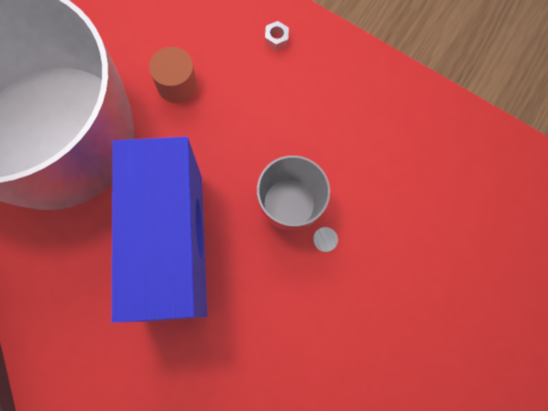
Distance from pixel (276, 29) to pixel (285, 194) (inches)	5.8
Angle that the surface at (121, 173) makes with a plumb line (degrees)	90
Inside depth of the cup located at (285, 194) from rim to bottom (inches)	1.6
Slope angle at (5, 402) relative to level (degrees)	90
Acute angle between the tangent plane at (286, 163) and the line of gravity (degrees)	3
